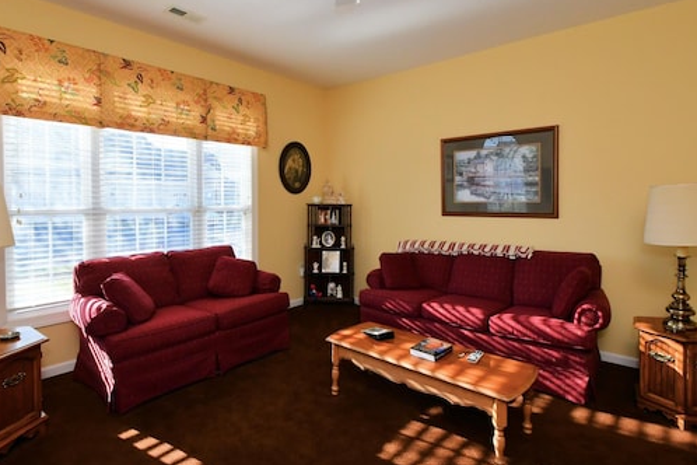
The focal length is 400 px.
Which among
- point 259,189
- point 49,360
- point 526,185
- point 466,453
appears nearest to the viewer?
point 466,453

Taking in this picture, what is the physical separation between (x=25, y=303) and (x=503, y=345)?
143 inches

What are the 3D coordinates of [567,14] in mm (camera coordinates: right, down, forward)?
(1772, -1773, 3253)

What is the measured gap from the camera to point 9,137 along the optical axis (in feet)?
9.14

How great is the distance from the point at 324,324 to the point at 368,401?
1.65 m

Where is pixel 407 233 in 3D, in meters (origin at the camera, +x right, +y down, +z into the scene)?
(0.69, 0.00, 4.74)

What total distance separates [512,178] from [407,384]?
2.34 m

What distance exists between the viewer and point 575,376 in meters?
2.84

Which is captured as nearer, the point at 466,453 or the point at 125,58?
the point at 466,453

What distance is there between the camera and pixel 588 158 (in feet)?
11.6

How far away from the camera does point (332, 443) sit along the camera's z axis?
236 centimetres

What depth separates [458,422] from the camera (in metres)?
2.61

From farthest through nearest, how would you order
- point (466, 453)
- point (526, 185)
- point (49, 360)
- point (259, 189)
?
point (259, 189), point (526, 185), point (49, 360), point (466, 453)

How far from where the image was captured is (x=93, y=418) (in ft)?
8.32

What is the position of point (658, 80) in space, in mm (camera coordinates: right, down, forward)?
(2410, -1191, 3184)

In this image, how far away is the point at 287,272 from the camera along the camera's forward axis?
16.5ft

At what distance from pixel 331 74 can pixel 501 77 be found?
1941 millimetres

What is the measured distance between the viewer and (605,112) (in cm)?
343

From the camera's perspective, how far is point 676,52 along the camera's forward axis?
10.2ft

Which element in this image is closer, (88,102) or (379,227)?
(88,102)

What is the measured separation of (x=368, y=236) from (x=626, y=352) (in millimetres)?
2775

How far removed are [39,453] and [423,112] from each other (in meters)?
4.29

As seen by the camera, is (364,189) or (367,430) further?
(364,189)
